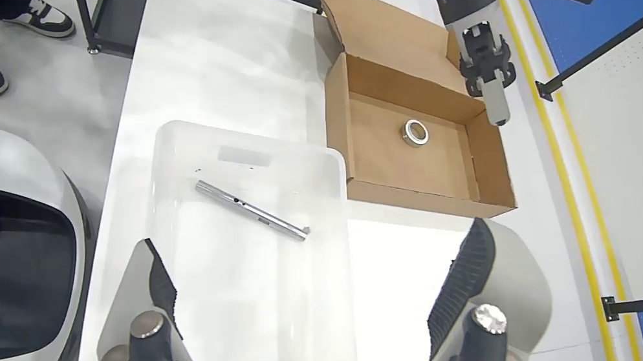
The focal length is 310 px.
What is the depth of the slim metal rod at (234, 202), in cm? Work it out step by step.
Actual size: about 15.2 cm
Edges: (196, 185), (306, 235)
Apparent size = sqrt((306 - 196)^2 + (235 - 185)^2) = 121 px
Depth = focal length * actual size / apparent size = 310 * 15.2 / 121 = 38.9 cm
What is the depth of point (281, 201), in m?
0.426
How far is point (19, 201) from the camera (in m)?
0.525
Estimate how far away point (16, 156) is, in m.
0.538
